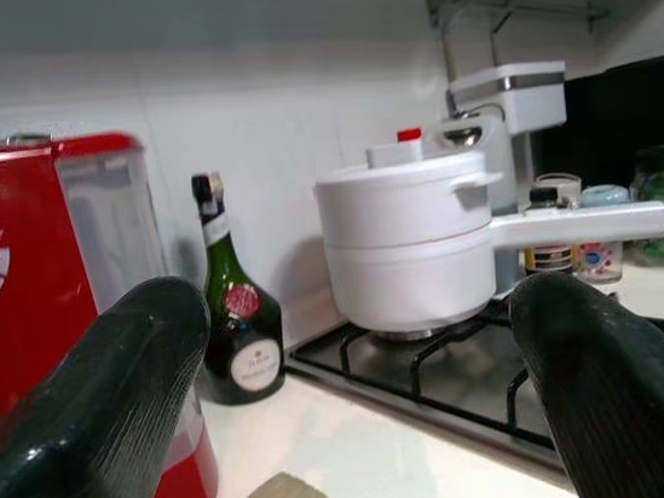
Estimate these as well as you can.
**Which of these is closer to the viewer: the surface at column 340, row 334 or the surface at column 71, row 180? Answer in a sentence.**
The nearer to the camera, of the surface at column 340, row 334 and the surface at column 71, row 180, is the surface at column 71, row 180.

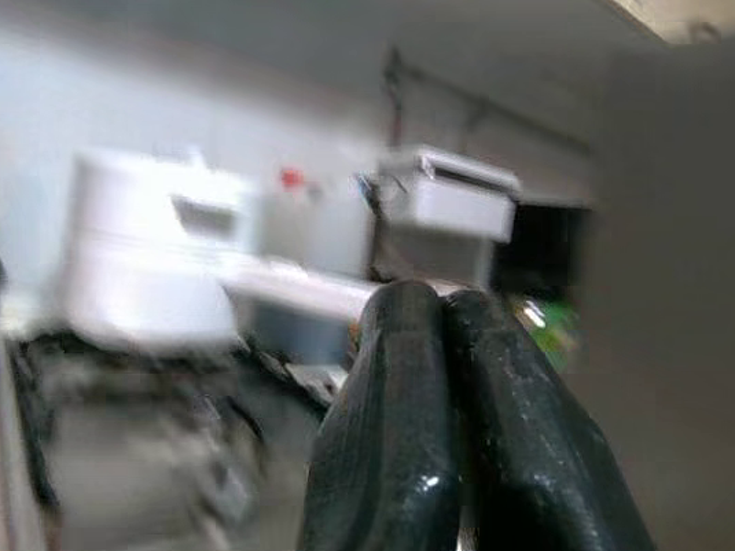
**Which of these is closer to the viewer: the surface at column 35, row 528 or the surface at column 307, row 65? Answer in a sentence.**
The nearer to the camera, of the surface at column 35, row 528 and the surface at column 307, row 65, is the surface at column 35, row 528.

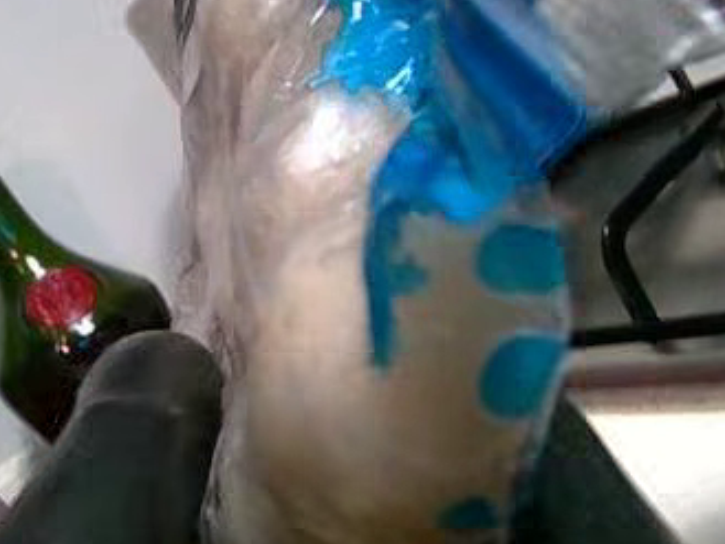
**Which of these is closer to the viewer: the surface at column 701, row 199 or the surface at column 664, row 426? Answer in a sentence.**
The nearer to the camera, of the surface at column 701, row 199 and the surface at column 664, row 426, is the surface at column 664, row 426.

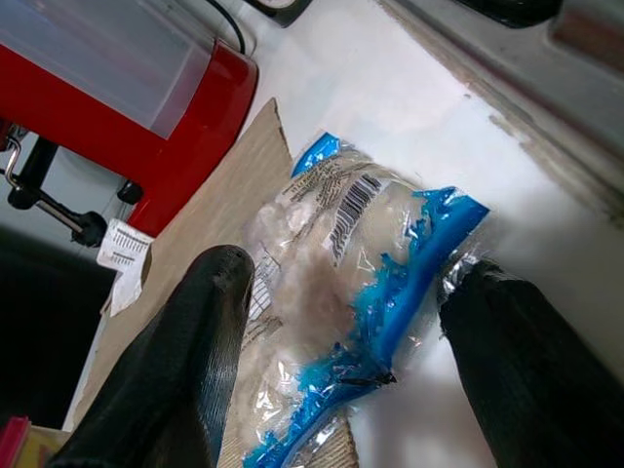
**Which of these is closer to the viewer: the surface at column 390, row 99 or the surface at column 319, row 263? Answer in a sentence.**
The nearer to the camera, of the surface at column 390, row 99 and the surface at column 319, row 263, is the surface at column 319, row 263.

